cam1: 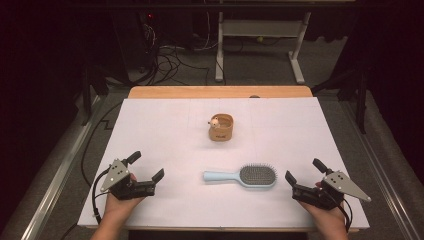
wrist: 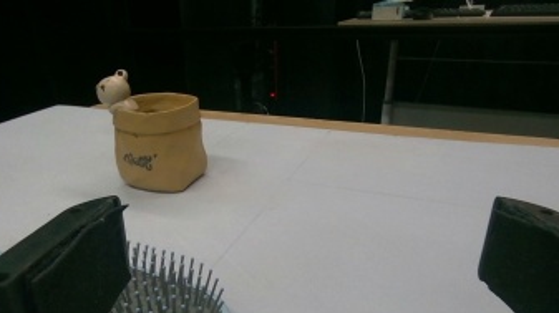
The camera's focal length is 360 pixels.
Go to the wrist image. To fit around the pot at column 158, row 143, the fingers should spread 7.9 centimeters.
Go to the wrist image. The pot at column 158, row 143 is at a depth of 30.7 centimeters.
